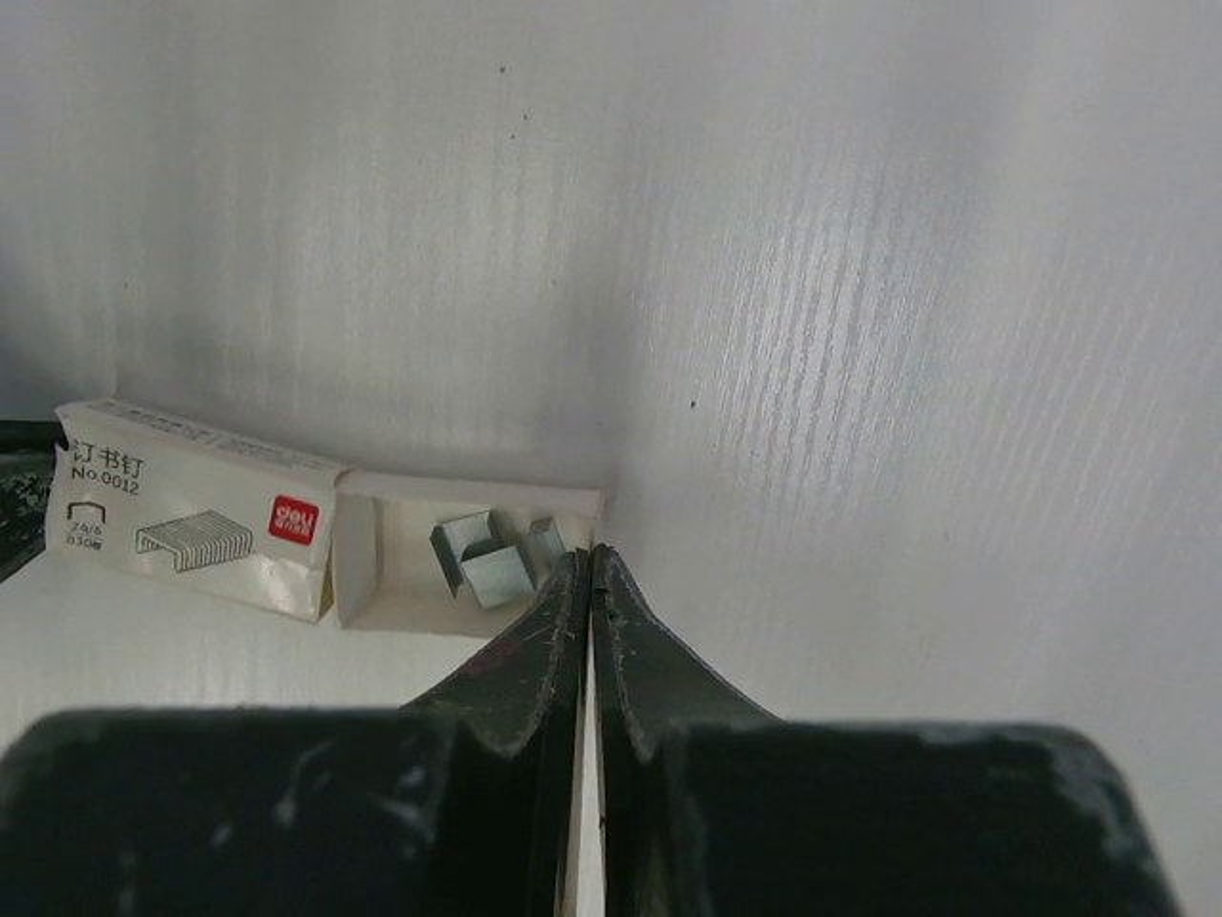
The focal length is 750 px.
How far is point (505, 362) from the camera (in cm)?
14.6
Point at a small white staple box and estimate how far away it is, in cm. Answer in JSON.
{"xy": [167, 497], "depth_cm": 14.0}
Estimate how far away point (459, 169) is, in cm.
13.5
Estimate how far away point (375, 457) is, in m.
0.15
